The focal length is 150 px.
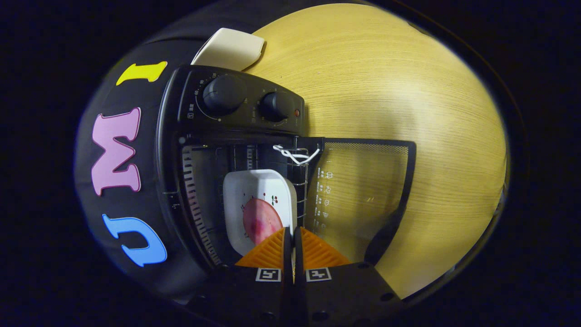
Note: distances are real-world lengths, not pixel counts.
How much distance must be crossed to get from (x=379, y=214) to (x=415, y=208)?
2.08 inches

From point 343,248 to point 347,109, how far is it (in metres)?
0.248

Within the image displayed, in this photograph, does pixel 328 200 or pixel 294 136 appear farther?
pixel 328 200

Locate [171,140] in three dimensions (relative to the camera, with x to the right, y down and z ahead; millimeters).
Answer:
(-88, -24, 77)

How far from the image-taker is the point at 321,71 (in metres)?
0.189

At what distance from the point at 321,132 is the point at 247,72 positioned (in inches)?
11.59

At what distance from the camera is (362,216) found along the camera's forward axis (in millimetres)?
186

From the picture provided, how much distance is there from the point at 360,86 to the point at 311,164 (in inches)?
5.76

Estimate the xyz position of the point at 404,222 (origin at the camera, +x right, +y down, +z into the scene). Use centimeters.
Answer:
(14.9, 8.2, 14.9)

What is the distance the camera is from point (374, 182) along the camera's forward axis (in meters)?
0.173

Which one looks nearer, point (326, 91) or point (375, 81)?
point (375, 81)

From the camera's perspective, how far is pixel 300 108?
186 millimetres

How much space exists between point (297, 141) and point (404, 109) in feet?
0.496

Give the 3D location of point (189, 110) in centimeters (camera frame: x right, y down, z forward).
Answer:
(-7.9, -5.1, 8.2)

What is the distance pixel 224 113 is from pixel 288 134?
0.290 ft

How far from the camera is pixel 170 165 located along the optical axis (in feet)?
0.262

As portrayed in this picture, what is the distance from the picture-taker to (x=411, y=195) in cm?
14.4

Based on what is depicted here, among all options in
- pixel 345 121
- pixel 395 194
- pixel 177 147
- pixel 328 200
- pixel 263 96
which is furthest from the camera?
pixel 328 200

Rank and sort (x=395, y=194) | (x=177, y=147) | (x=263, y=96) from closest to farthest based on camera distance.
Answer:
(x=177, y=147), (x=263, y=96), (x=395, y=194)

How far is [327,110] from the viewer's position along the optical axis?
19.7 cm

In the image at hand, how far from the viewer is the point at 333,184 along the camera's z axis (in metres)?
0.208

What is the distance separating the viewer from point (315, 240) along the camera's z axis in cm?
11.6

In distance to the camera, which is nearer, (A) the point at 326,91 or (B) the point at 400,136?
(B) the point at 400,136
